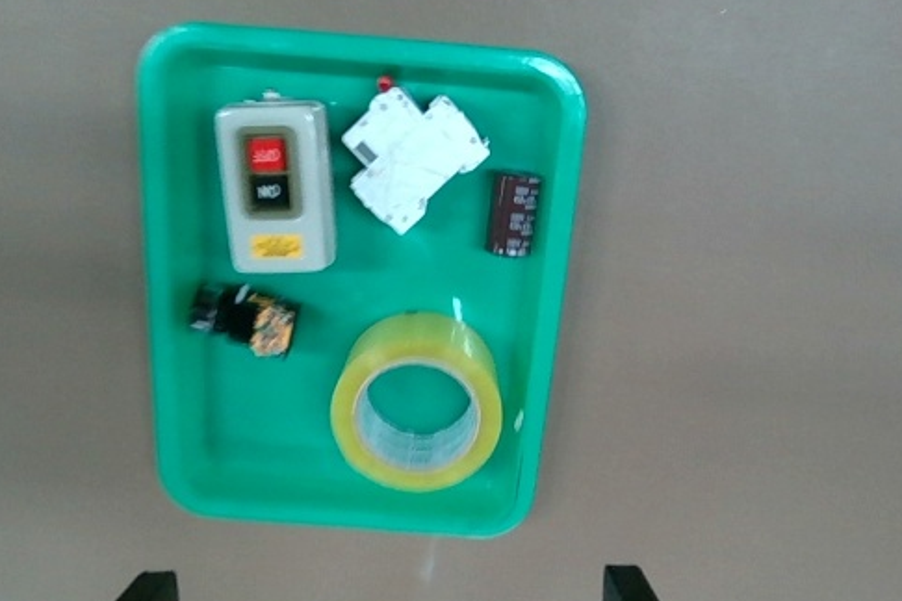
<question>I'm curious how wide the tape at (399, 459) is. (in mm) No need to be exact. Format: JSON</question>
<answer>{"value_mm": 107}</answer>
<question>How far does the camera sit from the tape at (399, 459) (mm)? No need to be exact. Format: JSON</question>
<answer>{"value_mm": 490}</answer>
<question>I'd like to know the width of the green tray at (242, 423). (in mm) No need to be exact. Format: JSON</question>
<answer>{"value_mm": 264}</answer>
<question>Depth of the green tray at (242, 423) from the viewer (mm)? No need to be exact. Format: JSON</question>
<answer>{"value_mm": 523}</answer>
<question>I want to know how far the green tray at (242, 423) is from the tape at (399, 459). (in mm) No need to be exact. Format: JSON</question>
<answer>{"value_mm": 123}</answer>
